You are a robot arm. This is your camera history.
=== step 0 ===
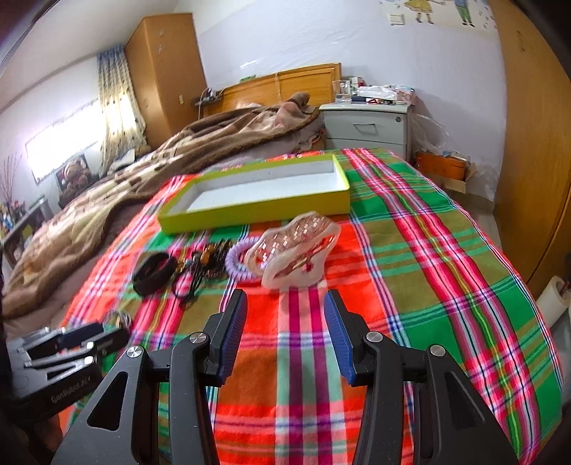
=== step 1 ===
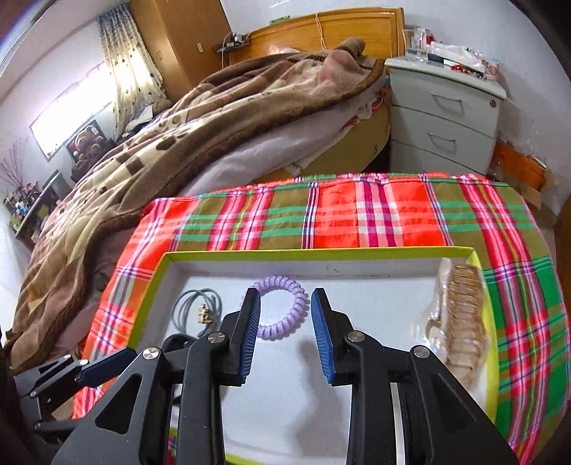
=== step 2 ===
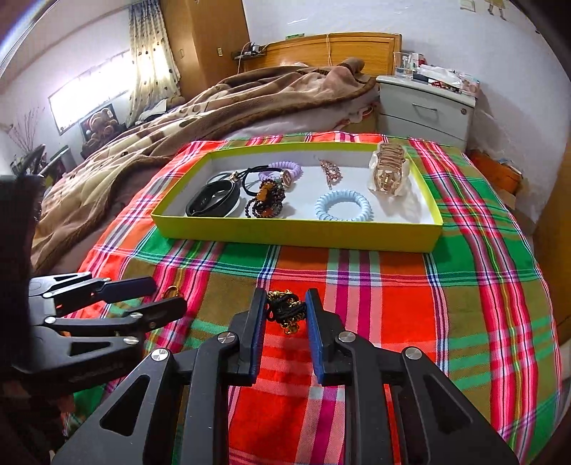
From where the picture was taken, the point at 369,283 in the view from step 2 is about 153 millimetres away.
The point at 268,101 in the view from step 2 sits 572 millimetres from the camera.
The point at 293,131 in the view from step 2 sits 571 millimetres from the camera.
